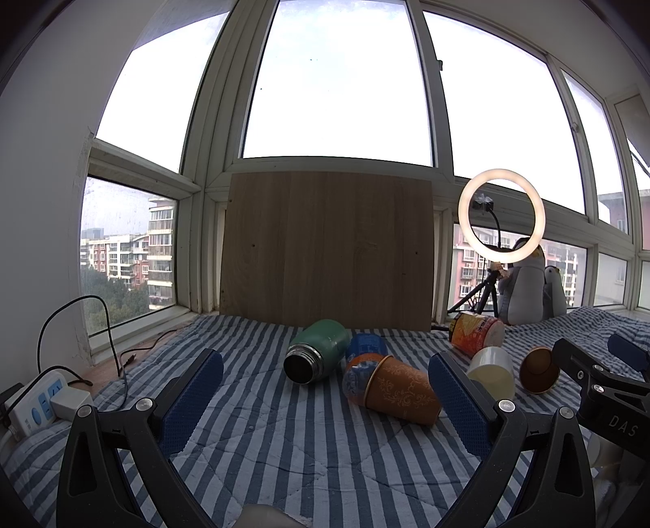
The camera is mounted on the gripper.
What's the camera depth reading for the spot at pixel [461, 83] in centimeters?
about 60.9 centimeters
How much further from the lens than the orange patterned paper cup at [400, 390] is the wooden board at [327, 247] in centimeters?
about 36.7 centimeters
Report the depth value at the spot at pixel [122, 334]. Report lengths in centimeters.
about 37.2 centimeters
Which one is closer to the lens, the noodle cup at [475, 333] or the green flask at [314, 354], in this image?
the green flask
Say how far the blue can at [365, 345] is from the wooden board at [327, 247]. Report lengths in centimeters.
about 32.1 centimeters
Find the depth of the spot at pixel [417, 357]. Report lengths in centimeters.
about 42.1 centimeters
